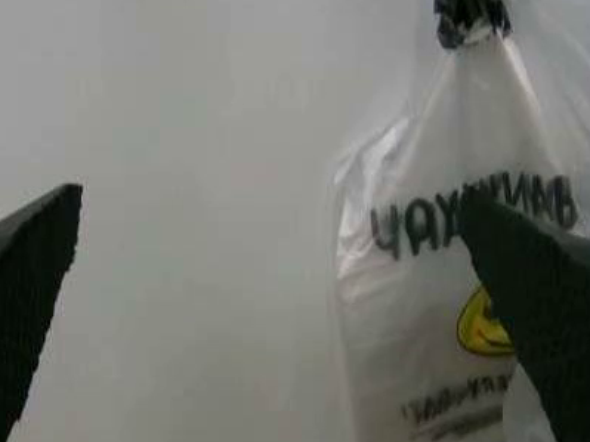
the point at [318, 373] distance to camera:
18.6 inches.
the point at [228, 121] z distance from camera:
17.1 inches.
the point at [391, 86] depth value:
18.2 inches.
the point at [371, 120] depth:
18.2 inches.
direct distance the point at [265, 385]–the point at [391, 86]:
9.6 inches.
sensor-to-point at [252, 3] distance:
17.0 inches.
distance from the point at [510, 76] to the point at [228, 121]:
10.0 inches.
